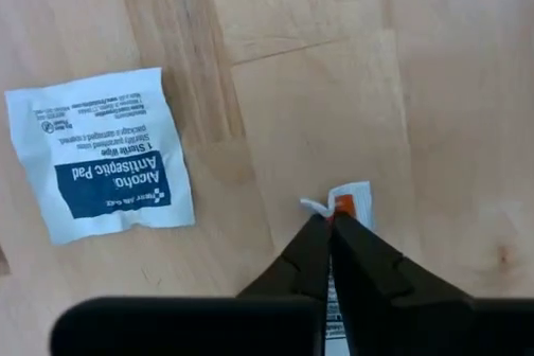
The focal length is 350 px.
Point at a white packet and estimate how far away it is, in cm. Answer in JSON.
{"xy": [93, 132], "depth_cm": 10.3}
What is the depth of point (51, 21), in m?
0.097
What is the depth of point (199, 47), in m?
0.098
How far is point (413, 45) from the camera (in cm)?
9.7
